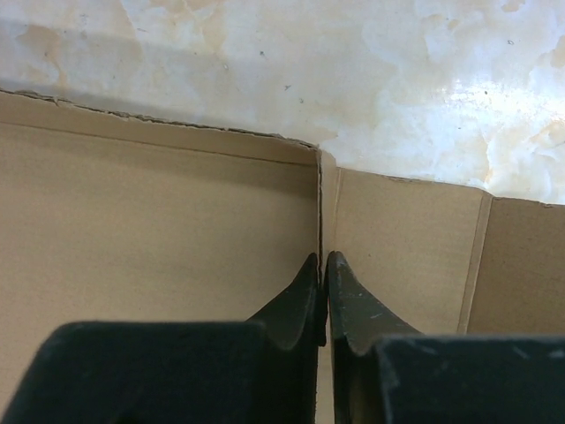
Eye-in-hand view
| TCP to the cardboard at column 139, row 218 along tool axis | 1.1 inches |
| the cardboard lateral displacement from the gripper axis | 3.4 inches to the left |
